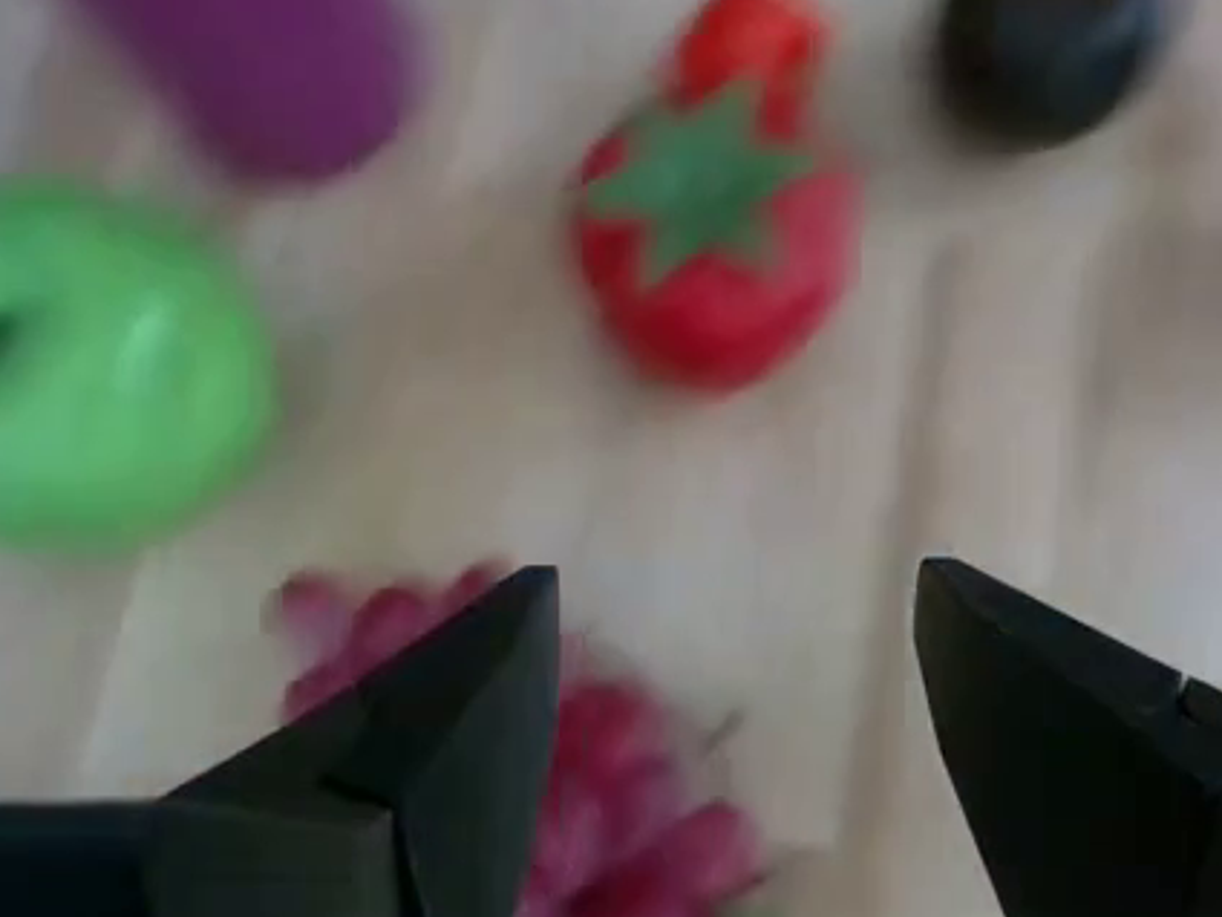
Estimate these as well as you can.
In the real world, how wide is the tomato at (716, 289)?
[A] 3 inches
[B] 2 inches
[B] 2 inches

